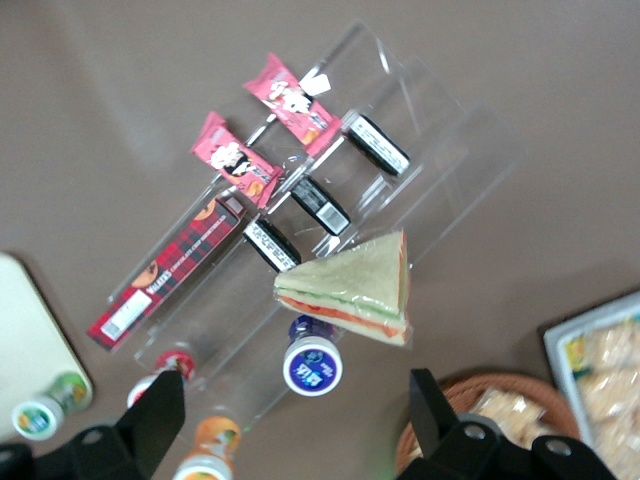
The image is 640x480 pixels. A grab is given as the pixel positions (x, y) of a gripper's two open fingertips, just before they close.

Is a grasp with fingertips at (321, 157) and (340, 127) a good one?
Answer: No

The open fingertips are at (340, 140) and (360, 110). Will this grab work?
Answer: Yes

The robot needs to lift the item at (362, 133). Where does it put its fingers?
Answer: [[359, 163], [389, 130]]

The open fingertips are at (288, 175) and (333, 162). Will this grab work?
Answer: No

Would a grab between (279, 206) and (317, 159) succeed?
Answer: Yes

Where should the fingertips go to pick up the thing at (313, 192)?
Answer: [[303, 218], [335, 187]]

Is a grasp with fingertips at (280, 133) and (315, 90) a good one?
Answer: Yes

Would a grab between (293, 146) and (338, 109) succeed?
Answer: No

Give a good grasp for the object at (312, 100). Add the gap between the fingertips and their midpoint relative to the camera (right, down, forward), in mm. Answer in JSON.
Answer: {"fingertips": [[275, 127], [311, 88]], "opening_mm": 69, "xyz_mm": [-40, -172, 499]}

